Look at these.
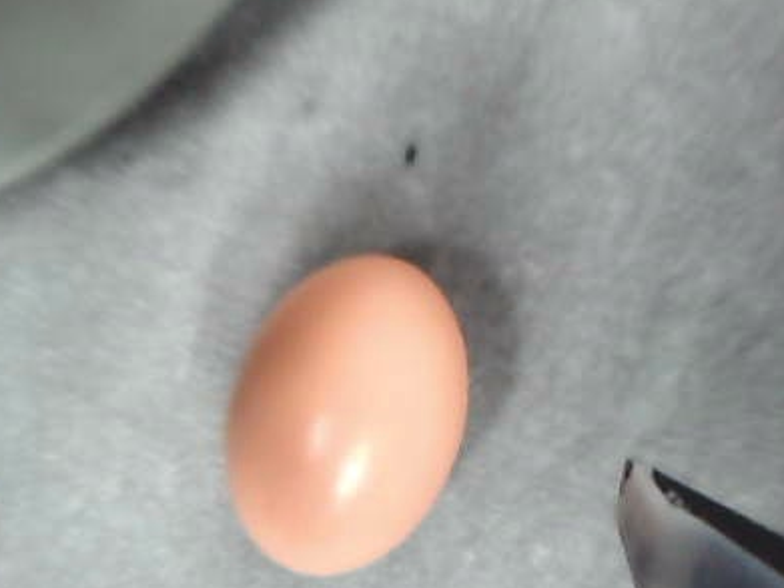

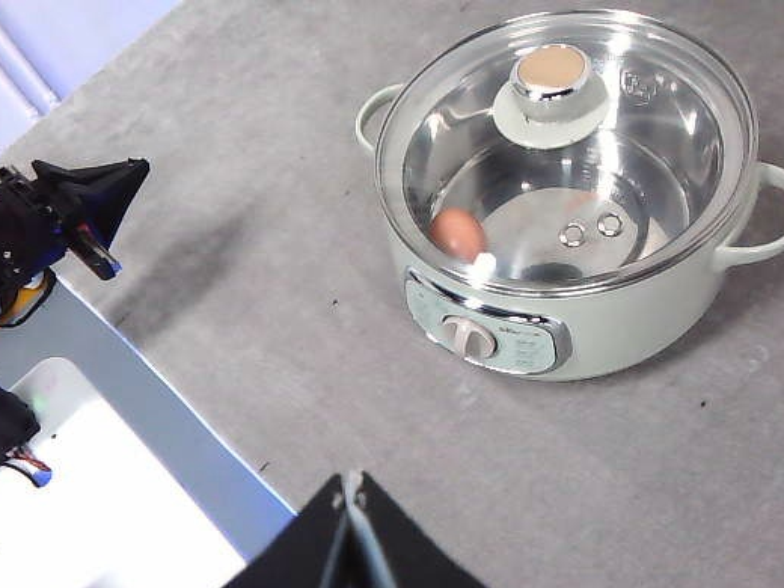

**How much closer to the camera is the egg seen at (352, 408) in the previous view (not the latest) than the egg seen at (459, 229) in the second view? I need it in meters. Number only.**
0.369

